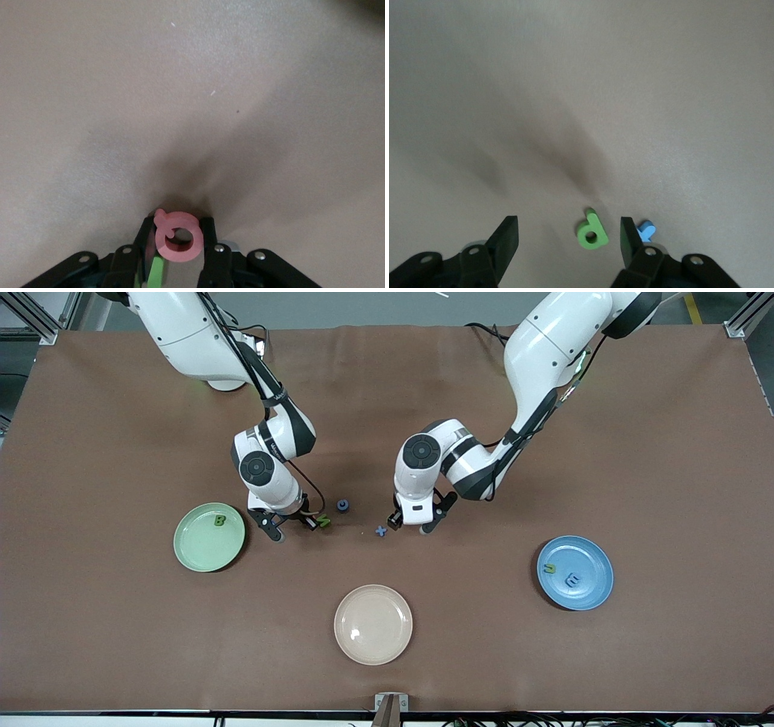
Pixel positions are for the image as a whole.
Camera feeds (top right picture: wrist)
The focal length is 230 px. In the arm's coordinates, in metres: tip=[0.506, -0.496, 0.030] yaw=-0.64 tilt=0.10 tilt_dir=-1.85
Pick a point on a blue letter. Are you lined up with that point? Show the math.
Blue letter: at (646, 230)
Going straight down, the gripper lands at: (569, 210)
Offset right in the image ≈ 0.065 m
Offset up in the image ≈ -0.017 m
Image right, in the arm's axes = (cos(yaw), sin(yaw)) = (cos(-0.64), sin(-0.64)) = (0.802, -0.597)
Image up, in the arm's axes = (-sin(yaw), cos(yaw)) = (0.597, 0.802)
Move = offset right × image right + offset up × image up = 0.065 × (0.802, -0.597) + (-0.017) × (0.597, 0.802) = (0.042, -0.052) m
Goal = tip + move = (0.506, -0.496) + (0.042, -0.052) = (0.548, -0.548) m
Distance to move = √(0.042² + (-0.052)²) = 0.067 m
Lined up (within 0.02 m)? 0.067 ≥ 0.02, so no
